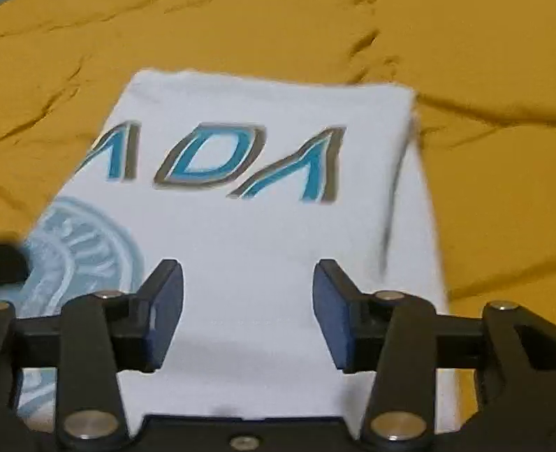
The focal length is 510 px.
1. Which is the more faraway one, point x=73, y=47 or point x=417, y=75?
point x=73, y=47
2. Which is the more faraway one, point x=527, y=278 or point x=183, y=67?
point x=183, y=67
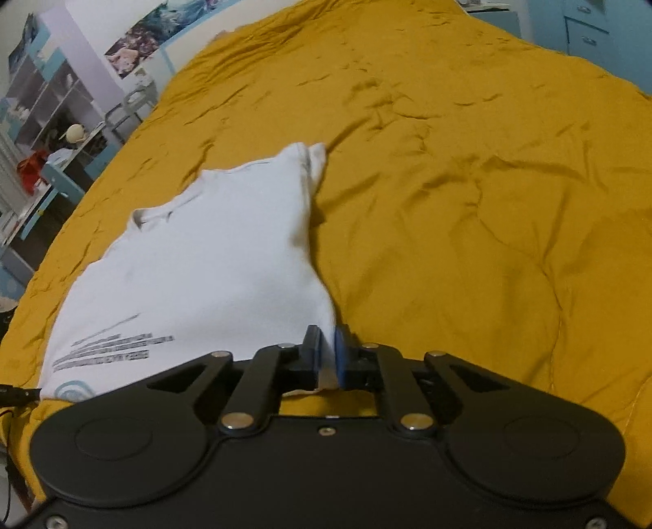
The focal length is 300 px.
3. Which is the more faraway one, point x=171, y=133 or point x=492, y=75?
point x=171, y=133
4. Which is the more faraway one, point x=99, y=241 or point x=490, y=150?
point x=99, y=241
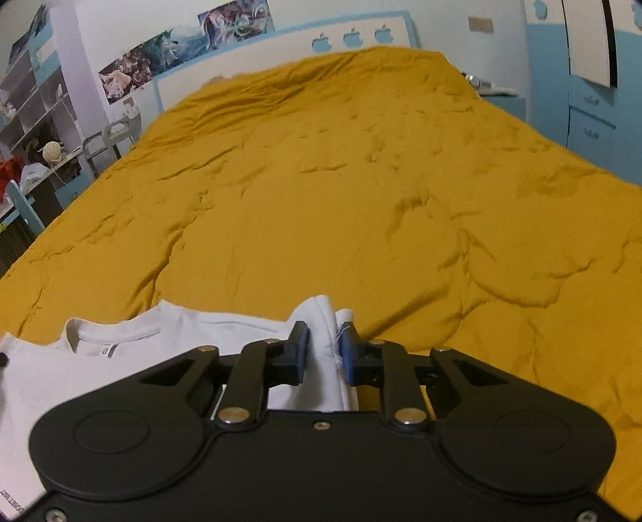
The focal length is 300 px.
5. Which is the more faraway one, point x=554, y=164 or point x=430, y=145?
point x=430, y=145
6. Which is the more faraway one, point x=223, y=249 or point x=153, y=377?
point x=223, y=249
